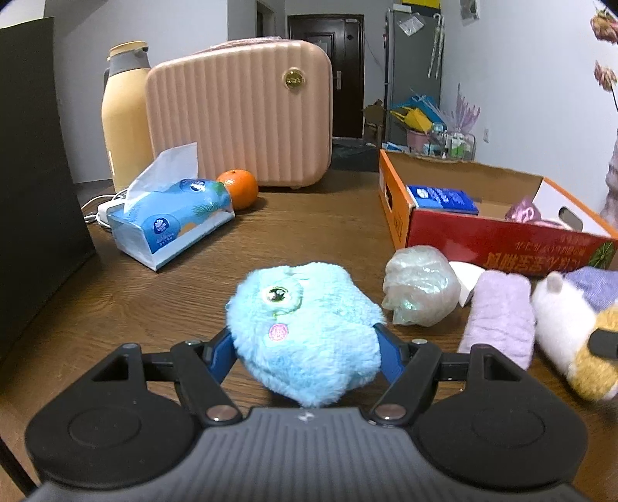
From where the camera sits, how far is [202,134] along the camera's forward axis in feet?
1.33

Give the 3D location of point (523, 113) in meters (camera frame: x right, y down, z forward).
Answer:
(1.087, -0.726, 1.007)

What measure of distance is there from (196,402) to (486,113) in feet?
6.78

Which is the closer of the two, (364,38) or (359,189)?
(359,189)

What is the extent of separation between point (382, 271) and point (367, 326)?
154 millimetres

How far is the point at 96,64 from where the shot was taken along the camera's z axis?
6.780ft

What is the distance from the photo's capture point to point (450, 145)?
5.487 ft

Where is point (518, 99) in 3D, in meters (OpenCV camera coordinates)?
(1.097, -0.825, 1.030)

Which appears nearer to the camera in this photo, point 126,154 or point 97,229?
point 97,229

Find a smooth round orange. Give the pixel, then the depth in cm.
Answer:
(238, 188), 37.5 cm

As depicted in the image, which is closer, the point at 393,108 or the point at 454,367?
the point at 454,367

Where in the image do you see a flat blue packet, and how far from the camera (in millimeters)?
(442, 197), 285 millimeters

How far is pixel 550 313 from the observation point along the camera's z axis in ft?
0.53

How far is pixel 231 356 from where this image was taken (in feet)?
0.41

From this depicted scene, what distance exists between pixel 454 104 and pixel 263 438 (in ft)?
8.84

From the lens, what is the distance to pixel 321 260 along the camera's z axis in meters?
0.30

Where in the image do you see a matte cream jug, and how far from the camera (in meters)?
[126, 112], 0.402 meters

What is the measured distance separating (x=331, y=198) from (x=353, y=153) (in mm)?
831

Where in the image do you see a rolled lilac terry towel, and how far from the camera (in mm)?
(500, 313), 166 mm

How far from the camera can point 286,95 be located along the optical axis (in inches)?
14.24

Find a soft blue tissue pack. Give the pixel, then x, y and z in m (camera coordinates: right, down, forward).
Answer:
(174, 222), at (-0.141, -0.038, 0.281)

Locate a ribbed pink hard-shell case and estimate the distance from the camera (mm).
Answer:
(240,112), 380 mm

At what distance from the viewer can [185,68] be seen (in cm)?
34.3
